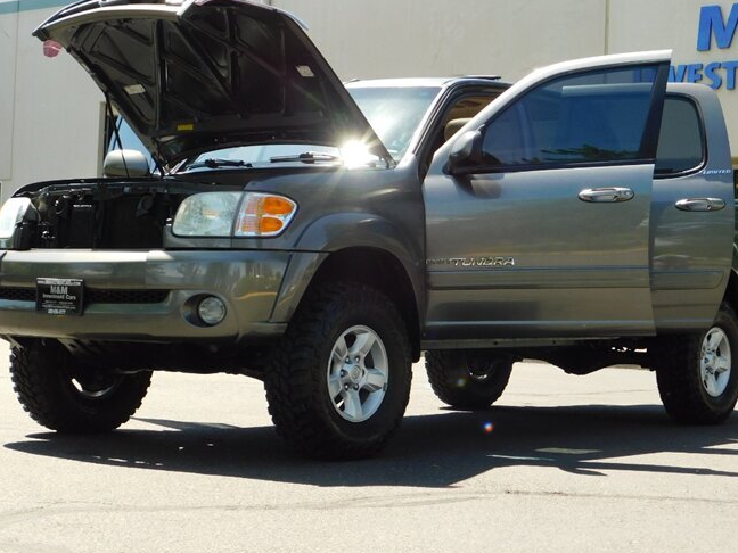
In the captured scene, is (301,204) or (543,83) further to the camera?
(543,83)

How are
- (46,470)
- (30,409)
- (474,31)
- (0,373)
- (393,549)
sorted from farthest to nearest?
(474,31) > (0,373) > (30,409) > (46,470) > (393,549)

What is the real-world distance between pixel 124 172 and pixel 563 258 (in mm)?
2530

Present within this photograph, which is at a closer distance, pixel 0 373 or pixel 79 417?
pixel 79 417

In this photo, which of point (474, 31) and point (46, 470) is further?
point (474, 31)

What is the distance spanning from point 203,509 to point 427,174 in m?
2.55

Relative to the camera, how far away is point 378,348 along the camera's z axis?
22.8 ft

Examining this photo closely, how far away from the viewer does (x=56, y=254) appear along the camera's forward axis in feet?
22.9

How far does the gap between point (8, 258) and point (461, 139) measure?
7.87ft

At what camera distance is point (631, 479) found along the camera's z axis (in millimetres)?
6617

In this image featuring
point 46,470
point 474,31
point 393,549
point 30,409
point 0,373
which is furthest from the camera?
point 474,31

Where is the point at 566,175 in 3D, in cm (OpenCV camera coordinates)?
(109, -56, 777)

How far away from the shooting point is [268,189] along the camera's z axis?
658 cm

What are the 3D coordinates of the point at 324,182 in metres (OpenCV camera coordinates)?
(-0.22, -0.45, 6.79)

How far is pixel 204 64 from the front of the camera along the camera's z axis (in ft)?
24.3

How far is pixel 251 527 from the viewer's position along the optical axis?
5224mm

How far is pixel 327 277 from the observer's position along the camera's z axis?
22.8ft

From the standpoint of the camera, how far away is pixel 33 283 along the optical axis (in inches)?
276

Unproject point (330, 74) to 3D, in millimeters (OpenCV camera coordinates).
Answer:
(-190, -1008, 7037)

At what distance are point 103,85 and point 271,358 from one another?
7.40 ft

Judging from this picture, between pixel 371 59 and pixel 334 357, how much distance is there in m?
21.7

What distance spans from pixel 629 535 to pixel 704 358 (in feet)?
13.2

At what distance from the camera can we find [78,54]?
25.5ft
